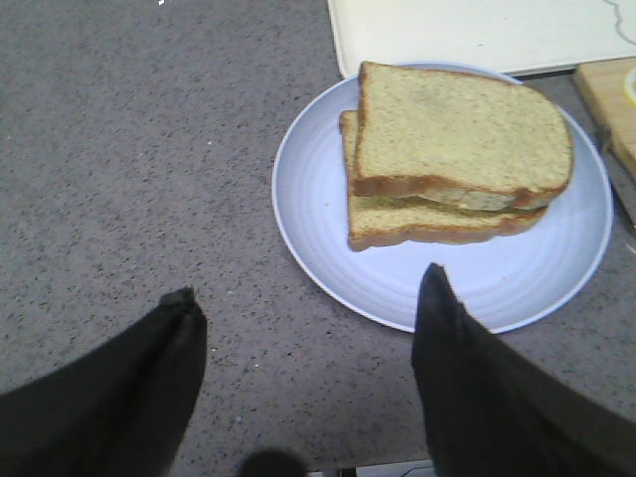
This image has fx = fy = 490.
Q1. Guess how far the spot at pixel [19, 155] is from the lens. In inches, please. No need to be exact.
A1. 16 inches

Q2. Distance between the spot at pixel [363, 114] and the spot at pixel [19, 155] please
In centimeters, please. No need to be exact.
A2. 30 centimeters

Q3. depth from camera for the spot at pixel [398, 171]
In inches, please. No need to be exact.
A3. 12 inches

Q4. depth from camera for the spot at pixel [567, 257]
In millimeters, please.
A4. 313 millimeters

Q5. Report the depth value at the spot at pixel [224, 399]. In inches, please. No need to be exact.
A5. 12 inches

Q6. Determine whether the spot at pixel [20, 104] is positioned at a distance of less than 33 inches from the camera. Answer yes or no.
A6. yes

